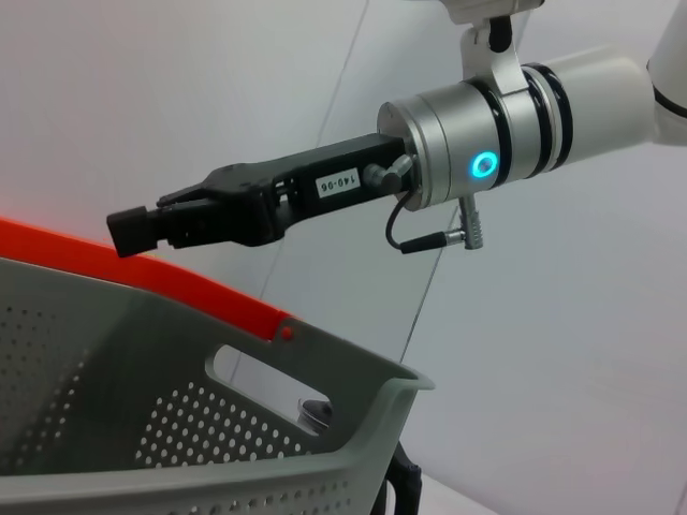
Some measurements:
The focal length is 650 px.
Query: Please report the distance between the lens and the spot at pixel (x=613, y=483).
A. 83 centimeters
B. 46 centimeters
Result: A
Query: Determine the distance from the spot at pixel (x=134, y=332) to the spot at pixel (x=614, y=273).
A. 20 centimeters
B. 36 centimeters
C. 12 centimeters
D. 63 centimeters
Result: D
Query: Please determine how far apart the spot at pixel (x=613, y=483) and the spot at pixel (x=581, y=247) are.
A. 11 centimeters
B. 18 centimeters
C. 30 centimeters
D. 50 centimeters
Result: C
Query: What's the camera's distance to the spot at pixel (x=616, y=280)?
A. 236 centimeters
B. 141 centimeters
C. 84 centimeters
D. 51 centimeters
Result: C
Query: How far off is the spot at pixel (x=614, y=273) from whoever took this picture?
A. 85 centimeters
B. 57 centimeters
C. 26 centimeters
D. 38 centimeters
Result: A
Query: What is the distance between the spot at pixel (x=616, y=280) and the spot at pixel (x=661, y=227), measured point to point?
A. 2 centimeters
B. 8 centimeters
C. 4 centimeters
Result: B
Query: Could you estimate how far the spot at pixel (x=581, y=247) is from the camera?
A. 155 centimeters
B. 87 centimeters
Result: B
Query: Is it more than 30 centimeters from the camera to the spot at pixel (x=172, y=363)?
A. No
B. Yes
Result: B
